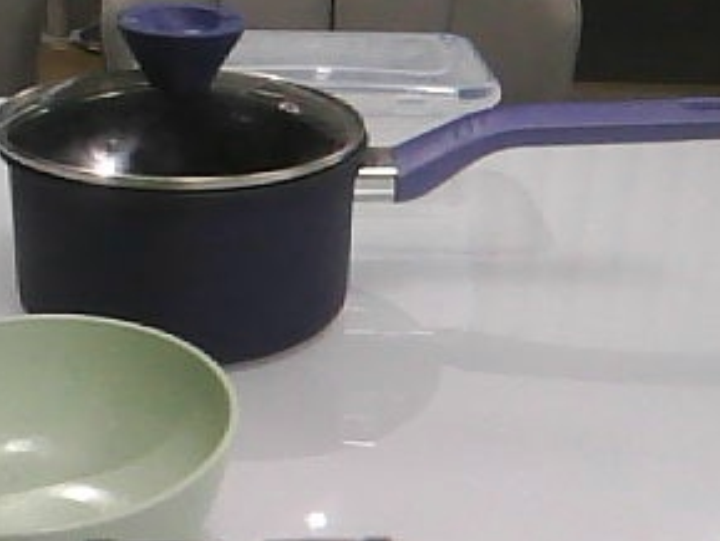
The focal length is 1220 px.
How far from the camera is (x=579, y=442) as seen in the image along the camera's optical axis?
0.507 meters

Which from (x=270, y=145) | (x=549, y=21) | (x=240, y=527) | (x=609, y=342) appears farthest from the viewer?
(x=549, y=21)

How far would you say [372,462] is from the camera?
1.575ft

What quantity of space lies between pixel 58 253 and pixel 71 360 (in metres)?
0.084

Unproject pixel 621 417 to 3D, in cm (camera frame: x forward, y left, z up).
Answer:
(52.6, -10.8, -6.1)

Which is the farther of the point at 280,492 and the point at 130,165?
the point at 130,165

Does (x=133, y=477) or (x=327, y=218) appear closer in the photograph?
(x=133, y=477)

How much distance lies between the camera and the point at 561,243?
0.698m

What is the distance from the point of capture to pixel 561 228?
0.722 metres

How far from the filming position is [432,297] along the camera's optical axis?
2.042 feet

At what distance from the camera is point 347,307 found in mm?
606

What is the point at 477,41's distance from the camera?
4.262 ft

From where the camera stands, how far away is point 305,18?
1.330m

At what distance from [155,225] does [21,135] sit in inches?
3.50

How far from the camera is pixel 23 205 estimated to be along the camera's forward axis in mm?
530

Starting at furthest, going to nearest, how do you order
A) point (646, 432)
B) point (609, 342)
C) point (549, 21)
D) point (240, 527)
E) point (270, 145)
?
point (549, 21)
point (609, 342)
point (270, 145)
point (646, 432)
point (240, 527)

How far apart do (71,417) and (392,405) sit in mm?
139

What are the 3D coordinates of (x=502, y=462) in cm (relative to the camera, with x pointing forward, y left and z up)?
(48.9, -5.5, -7.5)

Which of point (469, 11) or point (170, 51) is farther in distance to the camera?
point (469, 11)

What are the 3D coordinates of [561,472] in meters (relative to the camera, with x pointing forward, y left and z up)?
(0.484, -0.077, -0.078)

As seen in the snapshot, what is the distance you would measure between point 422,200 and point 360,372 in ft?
0.724

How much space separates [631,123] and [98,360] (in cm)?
26.5

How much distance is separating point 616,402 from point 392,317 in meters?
0.115
